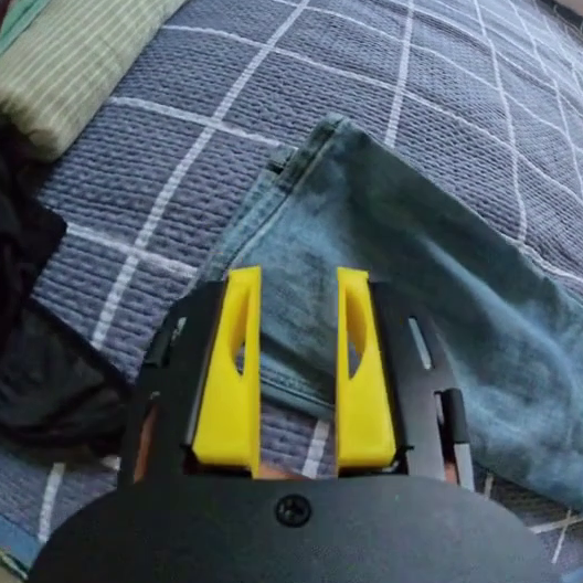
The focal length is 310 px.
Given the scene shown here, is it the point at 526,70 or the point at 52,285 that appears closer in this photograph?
the point at 52,285

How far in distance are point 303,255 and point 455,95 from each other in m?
0.362

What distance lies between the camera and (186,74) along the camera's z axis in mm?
303

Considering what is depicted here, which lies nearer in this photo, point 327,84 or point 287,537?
point 287,537

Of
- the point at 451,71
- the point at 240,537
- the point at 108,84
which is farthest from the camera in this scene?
the point at 451,71

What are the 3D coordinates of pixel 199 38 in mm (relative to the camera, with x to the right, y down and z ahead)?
(-128, -341, 323)

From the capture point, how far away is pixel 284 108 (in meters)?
0.312

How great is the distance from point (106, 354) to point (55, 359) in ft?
0.148

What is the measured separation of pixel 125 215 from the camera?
0.251 meters

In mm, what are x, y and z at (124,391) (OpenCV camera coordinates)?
(-120, 73, 200)

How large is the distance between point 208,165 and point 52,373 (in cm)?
23.0

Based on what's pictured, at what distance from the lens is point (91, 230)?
0.243 metres

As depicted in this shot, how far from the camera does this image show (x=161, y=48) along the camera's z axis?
309 millimetres

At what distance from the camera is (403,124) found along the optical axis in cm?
32.9

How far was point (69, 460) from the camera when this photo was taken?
184 millimetres

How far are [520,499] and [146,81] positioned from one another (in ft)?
2.030

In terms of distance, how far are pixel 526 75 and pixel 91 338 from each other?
2.802 feet

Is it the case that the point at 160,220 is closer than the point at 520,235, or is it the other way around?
the point at 160,220

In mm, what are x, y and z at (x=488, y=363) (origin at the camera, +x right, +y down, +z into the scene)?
(178, 68, 245)

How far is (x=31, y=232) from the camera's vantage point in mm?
203

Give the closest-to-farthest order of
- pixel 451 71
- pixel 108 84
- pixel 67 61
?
pixel 67 61 → pixel 108 84 → pixel 451 71

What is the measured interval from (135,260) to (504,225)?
0.390m

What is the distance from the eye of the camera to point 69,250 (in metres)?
0.234
